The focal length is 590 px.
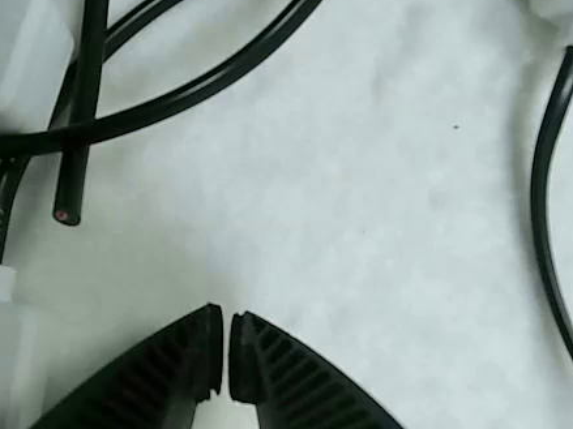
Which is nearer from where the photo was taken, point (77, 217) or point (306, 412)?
point (306, 412)

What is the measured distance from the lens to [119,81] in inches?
5.41

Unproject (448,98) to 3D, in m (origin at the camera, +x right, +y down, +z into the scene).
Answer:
(0.039, -0.028, 0.148)

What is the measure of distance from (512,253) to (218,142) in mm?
74

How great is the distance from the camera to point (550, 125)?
145mm

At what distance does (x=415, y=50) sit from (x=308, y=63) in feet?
0.09

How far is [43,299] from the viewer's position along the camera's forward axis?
129 millimetres

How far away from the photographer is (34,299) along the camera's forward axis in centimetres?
12.9

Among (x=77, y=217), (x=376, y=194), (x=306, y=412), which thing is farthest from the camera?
(x=376, y=194)

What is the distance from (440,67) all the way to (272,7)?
1.70 inches

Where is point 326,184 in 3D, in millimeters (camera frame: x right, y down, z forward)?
(10, -7, 142)

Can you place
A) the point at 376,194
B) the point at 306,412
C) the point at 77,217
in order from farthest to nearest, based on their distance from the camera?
1. the point at 376,194
2. the point at 77,217
3. the point at 306,412

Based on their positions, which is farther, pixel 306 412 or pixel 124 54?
pixel 124 54

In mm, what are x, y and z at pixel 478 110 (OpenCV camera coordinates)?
(46, -25, 149)

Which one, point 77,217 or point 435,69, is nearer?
point 77,217

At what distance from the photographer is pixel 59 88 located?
12.9 centimetres

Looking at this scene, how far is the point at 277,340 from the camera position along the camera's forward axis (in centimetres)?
11.3

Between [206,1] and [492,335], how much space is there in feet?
0.34

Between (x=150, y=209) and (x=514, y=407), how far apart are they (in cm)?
9.6

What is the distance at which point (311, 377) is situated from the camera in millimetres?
102

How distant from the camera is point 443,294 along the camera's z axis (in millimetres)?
142

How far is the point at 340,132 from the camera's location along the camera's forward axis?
14.4 centimetres
